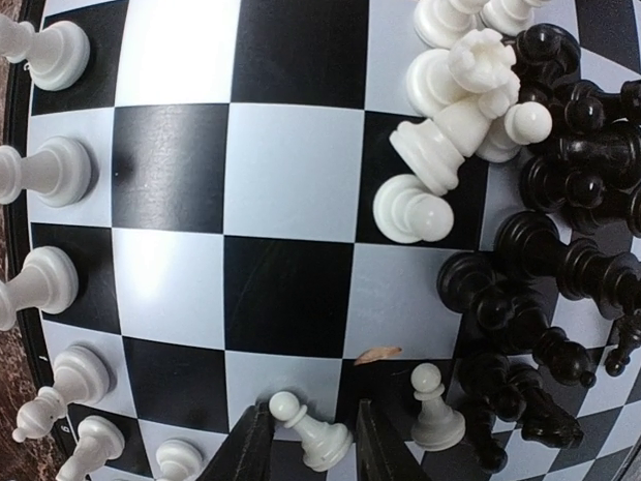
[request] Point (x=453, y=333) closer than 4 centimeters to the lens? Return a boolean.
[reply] false
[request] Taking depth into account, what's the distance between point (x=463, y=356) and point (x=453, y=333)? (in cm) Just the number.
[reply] 1
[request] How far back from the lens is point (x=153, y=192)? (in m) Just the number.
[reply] 0.08
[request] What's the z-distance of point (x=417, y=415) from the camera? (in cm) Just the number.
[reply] 10
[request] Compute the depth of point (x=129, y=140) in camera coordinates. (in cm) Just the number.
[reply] 8
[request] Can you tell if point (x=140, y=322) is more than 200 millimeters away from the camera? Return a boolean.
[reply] false
